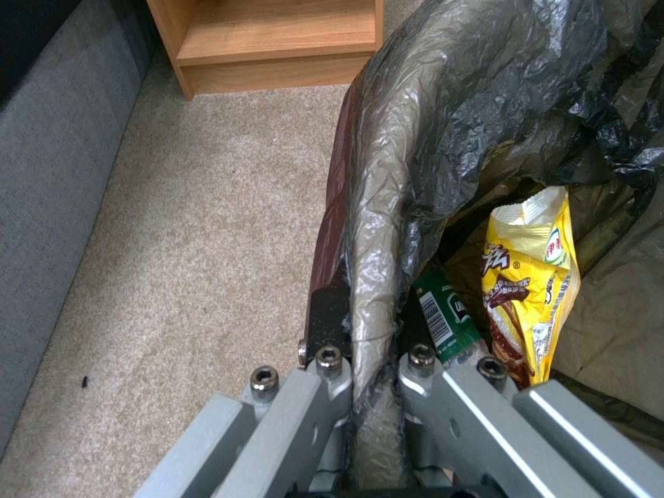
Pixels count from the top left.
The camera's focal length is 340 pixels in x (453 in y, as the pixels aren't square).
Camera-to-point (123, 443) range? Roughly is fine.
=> 16 in
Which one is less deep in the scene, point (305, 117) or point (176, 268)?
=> point (176, 268)
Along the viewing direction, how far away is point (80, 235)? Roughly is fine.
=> 21 in
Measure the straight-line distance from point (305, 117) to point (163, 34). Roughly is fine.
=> 11 in
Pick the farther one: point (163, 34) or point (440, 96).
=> point (163, 34)
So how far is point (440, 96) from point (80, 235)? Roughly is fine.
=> 23 in
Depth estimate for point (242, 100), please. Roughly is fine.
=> 27 in
